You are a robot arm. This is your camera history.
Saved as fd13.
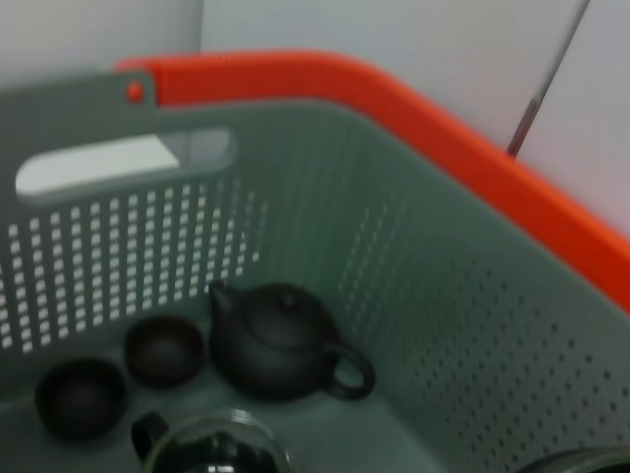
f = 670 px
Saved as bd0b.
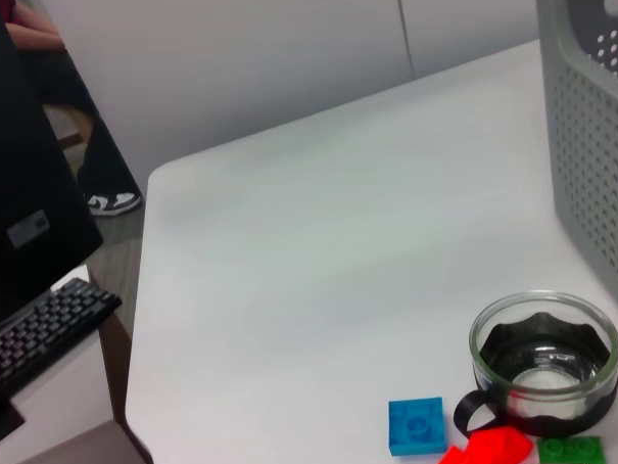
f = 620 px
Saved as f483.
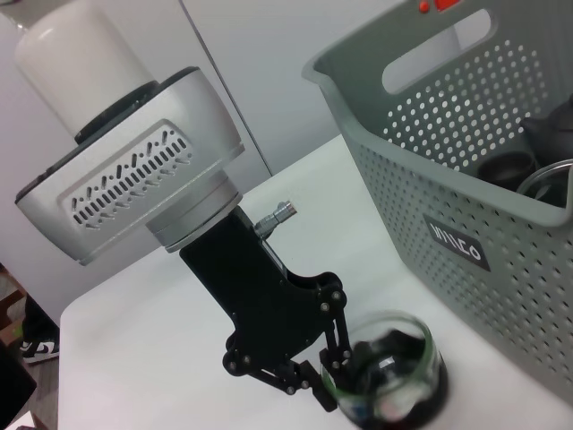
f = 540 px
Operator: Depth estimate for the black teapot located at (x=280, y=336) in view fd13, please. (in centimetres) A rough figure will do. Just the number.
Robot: 41
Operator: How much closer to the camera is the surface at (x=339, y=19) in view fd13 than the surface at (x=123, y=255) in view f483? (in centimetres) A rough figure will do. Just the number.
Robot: 27
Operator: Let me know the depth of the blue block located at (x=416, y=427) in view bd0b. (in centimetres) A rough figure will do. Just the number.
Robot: 35
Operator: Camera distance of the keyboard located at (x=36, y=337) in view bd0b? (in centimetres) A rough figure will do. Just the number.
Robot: 83
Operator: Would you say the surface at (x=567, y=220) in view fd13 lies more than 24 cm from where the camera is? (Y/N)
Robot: Y
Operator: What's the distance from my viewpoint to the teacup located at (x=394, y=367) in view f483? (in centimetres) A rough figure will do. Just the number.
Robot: 37
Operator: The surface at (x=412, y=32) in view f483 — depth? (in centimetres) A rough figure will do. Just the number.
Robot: 46
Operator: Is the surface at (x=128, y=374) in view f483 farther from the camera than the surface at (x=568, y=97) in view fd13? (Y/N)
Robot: Y
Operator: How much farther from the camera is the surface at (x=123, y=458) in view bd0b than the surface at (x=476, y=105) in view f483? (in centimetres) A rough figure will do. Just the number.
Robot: 24
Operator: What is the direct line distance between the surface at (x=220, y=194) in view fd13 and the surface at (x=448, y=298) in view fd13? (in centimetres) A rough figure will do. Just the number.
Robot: 14
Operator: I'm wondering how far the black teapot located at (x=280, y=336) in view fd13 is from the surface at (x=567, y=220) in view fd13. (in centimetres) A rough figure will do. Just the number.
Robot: 18
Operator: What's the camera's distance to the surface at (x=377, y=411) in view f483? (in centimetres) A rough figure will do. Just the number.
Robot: 34
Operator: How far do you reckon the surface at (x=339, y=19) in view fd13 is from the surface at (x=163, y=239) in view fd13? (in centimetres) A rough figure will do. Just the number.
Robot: 24
